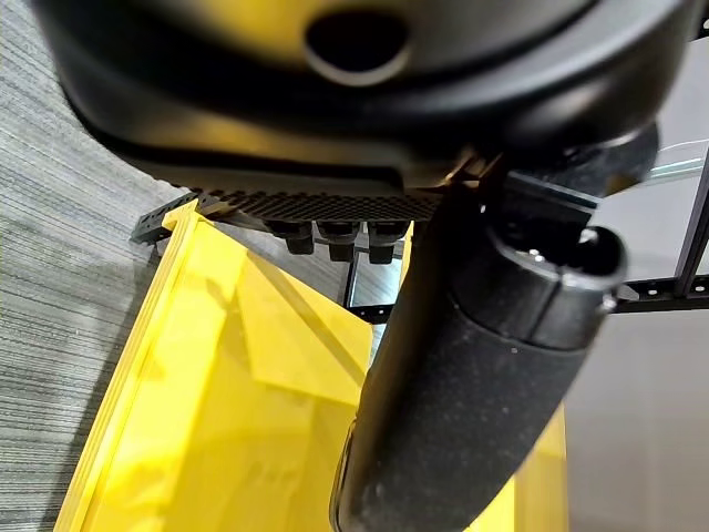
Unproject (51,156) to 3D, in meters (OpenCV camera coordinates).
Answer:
(-0.479, -0.184, 0.494)

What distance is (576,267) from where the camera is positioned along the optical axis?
5.8 cm

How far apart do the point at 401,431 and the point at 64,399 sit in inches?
24.85

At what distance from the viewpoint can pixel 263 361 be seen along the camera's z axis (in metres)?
0.48

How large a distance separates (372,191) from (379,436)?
0.06 meters

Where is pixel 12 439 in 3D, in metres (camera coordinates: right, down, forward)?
(-0.486, 0.216, 0.440)

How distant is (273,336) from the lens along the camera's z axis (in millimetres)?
501

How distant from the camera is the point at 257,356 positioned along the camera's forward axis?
480mm

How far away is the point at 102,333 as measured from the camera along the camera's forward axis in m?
0.53

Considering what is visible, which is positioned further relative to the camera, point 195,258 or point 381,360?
point 195,258

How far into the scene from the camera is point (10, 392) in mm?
443

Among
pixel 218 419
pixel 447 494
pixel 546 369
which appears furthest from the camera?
pixel 218 419

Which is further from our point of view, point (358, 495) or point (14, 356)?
point (14, 356)

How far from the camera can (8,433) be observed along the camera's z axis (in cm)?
43.7

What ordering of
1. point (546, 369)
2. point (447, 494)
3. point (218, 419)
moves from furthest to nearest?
1. point (218, 419)
2. point (447, 494)
3. point (546, 369)

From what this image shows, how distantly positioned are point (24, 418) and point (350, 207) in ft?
2.09

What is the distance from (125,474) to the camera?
0.36 meters

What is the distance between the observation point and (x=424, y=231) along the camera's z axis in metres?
0.08

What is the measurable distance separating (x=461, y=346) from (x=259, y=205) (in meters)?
0.06

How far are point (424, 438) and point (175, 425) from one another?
42.8cm

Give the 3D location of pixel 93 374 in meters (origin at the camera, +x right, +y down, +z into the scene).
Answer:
(-0.429, 0.145, 0.514)

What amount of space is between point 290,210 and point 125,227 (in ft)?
2.03

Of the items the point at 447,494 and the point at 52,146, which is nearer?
the point at 447,494
